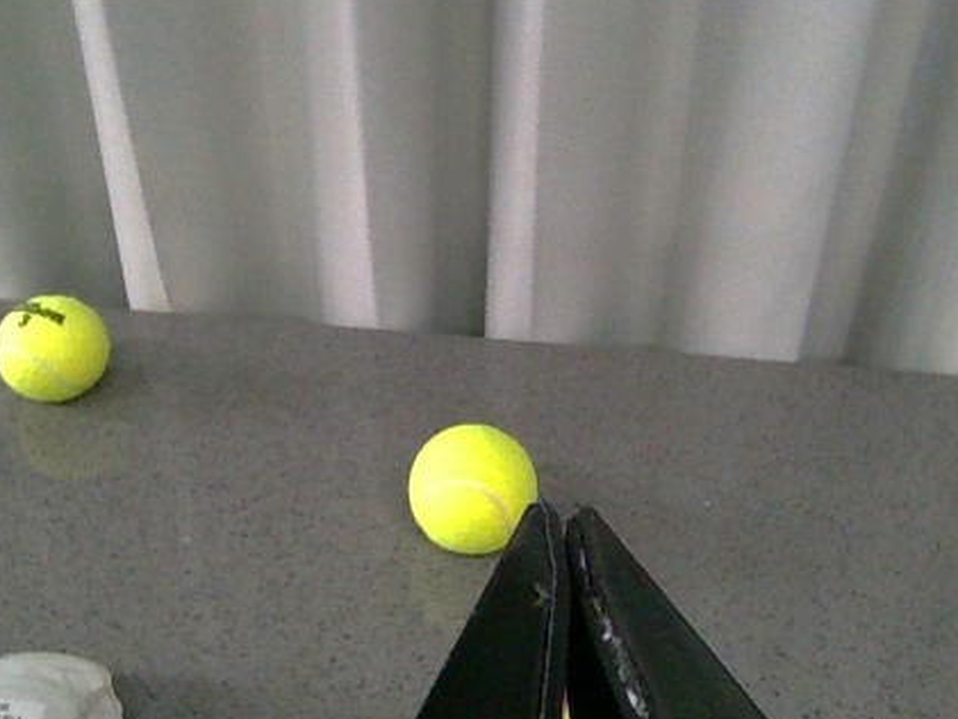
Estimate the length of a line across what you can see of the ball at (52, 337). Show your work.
Actual span ≈ 6.7 cm
Opposite edges: (52, 296), (52, 401)
Apparent span = 401 − 296 = 105 px
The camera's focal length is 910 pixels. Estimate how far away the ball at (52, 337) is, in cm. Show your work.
Distance = focal length × actual span / apparent span = 910 × 6.7 / 105 = 58.1 cm
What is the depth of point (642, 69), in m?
0.59
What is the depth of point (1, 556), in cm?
47.7
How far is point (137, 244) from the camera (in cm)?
67.2
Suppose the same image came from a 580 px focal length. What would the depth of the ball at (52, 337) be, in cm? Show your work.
Distance = focal length × actual span / apparent span = 580 × 6.7 / 105 = 37.0 cm
